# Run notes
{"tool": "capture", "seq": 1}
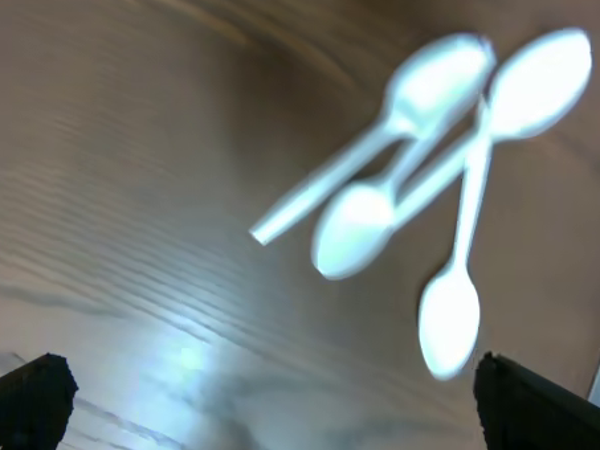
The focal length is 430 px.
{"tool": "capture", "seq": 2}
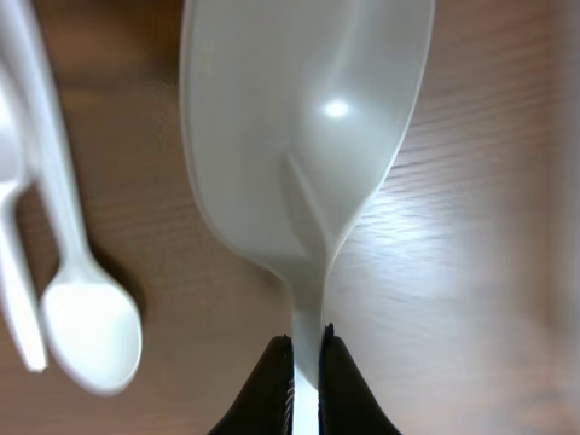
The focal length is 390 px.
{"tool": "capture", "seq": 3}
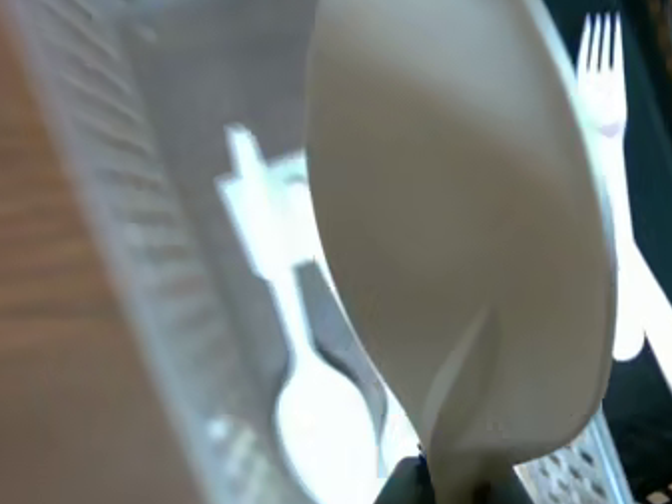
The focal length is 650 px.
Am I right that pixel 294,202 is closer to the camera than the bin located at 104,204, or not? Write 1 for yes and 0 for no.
0
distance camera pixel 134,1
~0.275 m.
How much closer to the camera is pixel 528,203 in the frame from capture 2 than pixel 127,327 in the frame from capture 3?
0.162 m.
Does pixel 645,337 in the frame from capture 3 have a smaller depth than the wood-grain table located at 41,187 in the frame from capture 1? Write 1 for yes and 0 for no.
0
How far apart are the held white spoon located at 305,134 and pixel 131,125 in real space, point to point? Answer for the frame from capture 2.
~0.052 m.
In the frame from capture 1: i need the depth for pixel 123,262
~0.261 m.
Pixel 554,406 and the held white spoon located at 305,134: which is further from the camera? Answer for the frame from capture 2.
Pixel 554,406.
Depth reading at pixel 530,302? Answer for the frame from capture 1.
~0.288 m.
